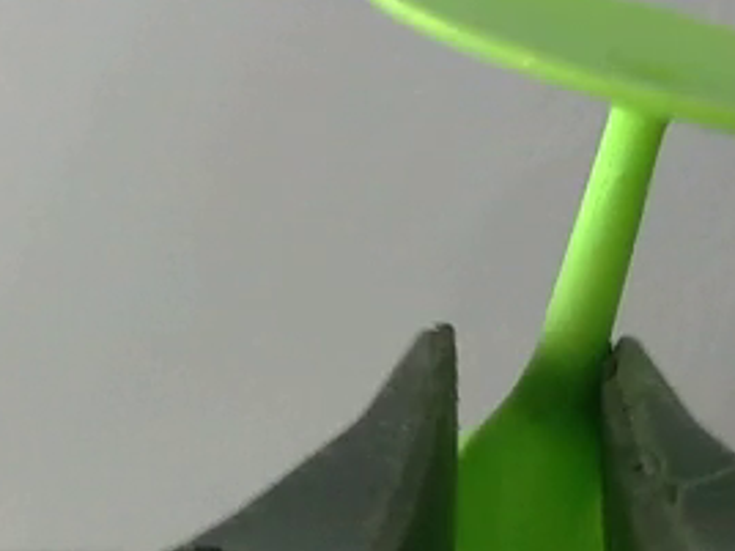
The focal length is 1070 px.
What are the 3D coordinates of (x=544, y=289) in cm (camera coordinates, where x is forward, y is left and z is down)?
(68.0, -11.4, 0.9)

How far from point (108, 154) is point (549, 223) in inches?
10.43

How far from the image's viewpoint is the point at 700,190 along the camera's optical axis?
26.64 inches

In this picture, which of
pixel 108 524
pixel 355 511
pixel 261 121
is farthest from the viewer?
pixel 108 524

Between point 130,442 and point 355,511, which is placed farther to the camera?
point 130,442

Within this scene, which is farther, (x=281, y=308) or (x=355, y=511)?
(x=281, y=308)

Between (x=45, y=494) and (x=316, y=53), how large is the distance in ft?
1.011

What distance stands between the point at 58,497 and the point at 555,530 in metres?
0.593

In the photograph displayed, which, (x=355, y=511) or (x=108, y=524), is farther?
(x=108, y=524)

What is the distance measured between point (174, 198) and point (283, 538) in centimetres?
57.4

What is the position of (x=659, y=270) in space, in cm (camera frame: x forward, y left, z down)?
(68.6, -19.2, -0.3)

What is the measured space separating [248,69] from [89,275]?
150 mm

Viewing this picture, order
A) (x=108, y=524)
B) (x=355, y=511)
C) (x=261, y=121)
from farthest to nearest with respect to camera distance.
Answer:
(x=108, y=524), (x=261, y=121), (x=355, y=511)

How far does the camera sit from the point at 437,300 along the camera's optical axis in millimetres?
675

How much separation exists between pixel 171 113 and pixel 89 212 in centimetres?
7.3

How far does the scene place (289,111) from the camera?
64.1 cm

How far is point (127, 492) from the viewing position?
26.84 inches

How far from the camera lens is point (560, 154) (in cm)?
66.2

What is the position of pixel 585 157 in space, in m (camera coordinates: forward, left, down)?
(0.664, -0.138, -0.075)

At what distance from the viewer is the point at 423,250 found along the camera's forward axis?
0.667m

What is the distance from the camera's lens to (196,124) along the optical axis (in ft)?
2.091

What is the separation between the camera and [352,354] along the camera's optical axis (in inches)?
26.62

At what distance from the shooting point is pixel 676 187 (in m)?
0.675
